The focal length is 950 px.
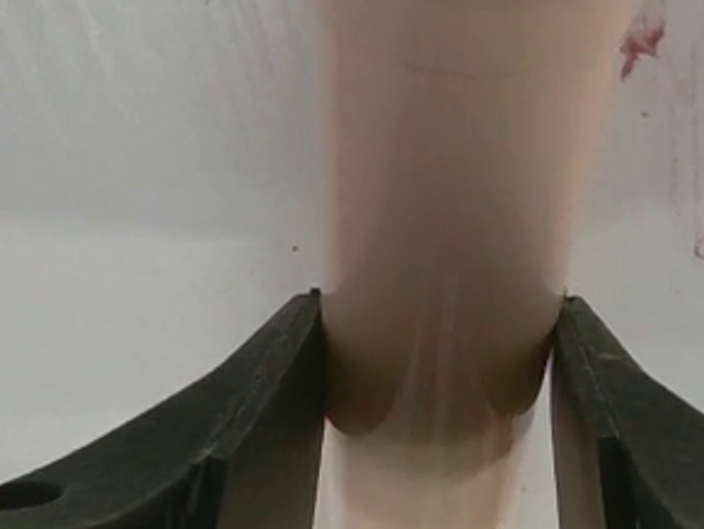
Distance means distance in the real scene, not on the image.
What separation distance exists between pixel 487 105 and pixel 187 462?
0.051 metres

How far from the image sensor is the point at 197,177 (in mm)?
161

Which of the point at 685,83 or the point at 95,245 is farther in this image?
the point at 95,245

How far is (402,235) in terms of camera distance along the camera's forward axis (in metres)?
0.122

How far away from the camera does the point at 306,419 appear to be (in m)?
0.125

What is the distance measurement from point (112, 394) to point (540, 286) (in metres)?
0.108

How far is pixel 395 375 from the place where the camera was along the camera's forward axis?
0.451ft

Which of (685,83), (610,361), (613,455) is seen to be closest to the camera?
(613,455)

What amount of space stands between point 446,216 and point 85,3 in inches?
2.49

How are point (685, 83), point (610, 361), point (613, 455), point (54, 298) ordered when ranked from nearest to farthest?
point (613, 455) → point (610, 361) → point (685, 83) → point (54, 298)

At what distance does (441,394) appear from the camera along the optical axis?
0.452 ft

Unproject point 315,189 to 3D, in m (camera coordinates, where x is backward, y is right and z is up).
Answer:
(-0.160, -0.006, 0.013)

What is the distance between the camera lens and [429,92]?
0.352ft

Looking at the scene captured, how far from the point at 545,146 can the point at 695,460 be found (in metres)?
0.046

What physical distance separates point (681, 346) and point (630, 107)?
5.7cm

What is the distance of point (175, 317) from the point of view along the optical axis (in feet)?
0.608

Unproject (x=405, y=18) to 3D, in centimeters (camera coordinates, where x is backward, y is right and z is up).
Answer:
(-10.2, 0.6, 2.7)

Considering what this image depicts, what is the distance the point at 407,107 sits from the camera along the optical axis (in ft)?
0.360

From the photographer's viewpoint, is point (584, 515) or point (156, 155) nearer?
point (584, 515)

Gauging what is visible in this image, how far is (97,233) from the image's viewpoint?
6.78 inches

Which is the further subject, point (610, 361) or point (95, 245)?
point (95, 245)

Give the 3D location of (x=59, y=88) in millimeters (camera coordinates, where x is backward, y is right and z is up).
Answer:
(-152, -45, 27)

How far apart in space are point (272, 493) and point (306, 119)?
0.066m
